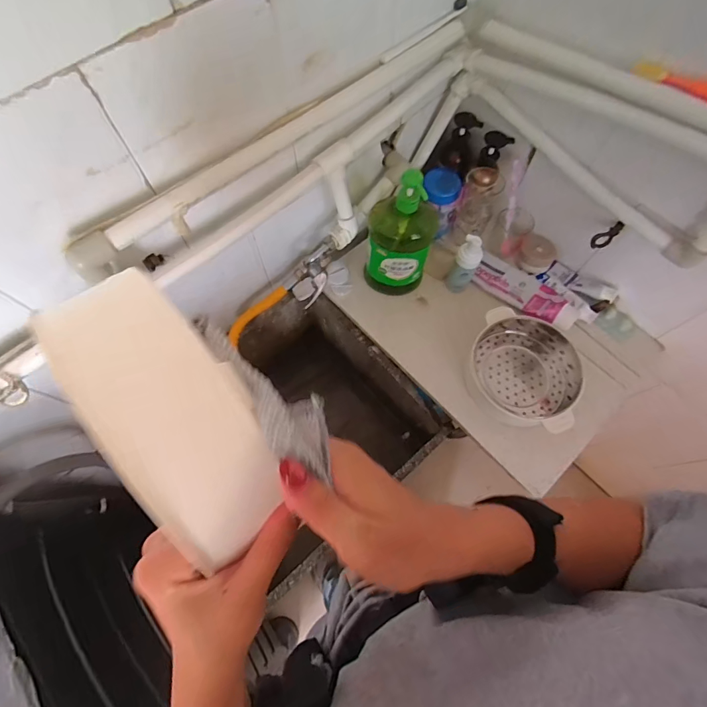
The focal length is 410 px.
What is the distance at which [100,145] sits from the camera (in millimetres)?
395

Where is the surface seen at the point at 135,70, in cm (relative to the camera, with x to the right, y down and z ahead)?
(-19.8, -25.7, 36.8)

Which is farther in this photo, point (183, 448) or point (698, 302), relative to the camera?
point (698, 302)

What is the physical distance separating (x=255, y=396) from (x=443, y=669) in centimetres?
21.5

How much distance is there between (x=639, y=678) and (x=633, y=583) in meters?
0.110

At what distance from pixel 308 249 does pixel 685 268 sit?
620 millimetres

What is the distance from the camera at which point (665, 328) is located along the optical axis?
74.4cm

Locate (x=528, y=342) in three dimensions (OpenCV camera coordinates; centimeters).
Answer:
(33.2, -2.1, 77.1)

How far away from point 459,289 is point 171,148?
0.545 meters

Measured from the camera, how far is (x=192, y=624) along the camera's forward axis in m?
0.201

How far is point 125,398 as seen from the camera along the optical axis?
18.0cm

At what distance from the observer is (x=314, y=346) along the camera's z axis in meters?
1.094

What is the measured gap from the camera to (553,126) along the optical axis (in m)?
0.664

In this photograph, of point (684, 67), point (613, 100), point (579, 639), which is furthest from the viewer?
point (613, 100)

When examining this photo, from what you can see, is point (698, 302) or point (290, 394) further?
point (290, 394)

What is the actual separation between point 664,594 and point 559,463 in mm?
484

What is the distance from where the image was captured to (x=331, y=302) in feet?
2.668

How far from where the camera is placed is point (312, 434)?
0.673 feet

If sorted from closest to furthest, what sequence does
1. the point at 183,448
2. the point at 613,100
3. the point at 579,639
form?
1. the point at 183,448
2. the point at 579,639
3. the point at 613,100

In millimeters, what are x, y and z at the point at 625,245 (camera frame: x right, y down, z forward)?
(462, -183, 690)

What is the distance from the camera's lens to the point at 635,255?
687 mm

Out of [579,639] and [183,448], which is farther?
[579,639]

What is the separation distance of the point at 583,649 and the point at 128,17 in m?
0.546
